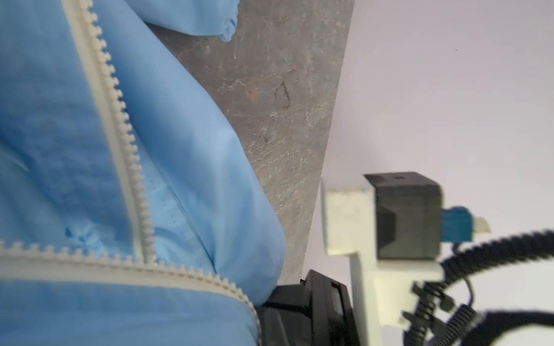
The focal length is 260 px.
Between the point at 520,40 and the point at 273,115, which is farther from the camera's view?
the point at 520,40

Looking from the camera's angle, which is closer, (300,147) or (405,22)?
(300,147)

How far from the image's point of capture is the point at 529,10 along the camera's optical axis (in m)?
0.48

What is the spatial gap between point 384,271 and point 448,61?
0.56 m

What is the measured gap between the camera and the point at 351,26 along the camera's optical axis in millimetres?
590

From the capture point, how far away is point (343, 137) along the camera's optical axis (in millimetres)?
606

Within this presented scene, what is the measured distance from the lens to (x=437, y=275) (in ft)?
0.36

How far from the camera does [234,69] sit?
0.858 ft

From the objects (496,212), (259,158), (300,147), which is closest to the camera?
(259,158)

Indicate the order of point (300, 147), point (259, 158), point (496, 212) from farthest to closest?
point (496, 212) > point (300, 147) > point (259, 158)

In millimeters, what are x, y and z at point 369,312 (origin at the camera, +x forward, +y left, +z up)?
(110, -37, -54)

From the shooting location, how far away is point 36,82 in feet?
0.21

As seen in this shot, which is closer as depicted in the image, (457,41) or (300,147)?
(300,147)

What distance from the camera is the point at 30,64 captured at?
0.06 meters

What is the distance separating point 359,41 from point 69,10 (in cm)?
61.1

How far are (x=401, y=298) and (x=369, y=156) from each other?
493 millimetres

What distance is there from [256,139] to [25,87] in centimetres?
26.4

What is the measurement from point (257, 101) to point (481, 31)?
0.46m

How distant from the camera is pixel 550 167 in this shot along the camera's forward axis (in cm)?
48.4

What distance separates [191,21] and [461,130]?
1.763 feet

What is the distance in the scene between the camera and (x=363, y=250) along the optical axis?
10.5 cm

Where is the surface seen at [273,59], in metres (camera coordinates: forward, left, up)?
(0.320, 0.007, 0.129)

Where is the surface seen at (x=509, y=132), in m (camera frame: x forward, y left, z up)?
(0.503, -0.401, 0.065)
